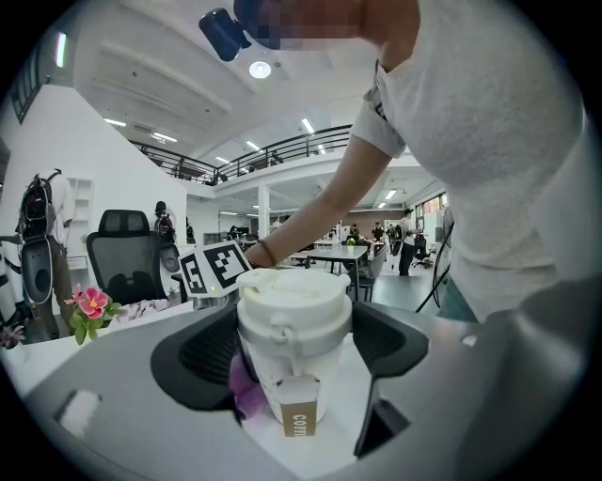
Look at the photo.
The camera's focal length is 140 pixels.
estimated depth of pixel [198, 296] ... 0.5 feet.
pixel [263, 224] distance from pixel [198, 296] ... 13.1 feet.
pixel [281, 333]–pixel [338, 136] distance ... 15.3 feet.
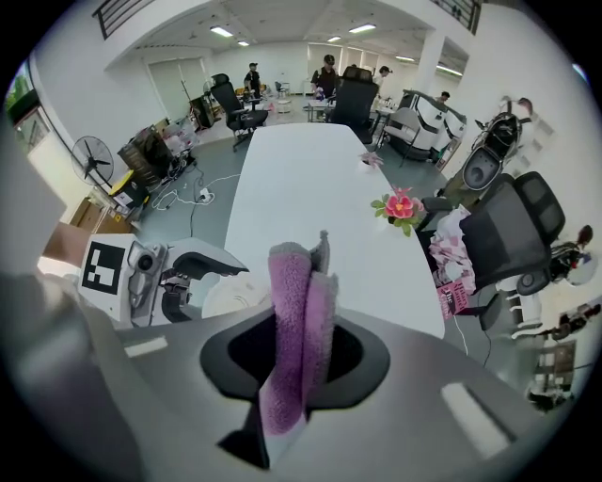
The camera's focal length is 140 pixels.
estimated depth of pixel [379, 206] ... 1.1 feet.
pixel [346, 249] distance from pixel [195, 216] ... 5.5 feet.
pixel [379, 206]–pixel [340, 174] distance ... 0.8 feet.
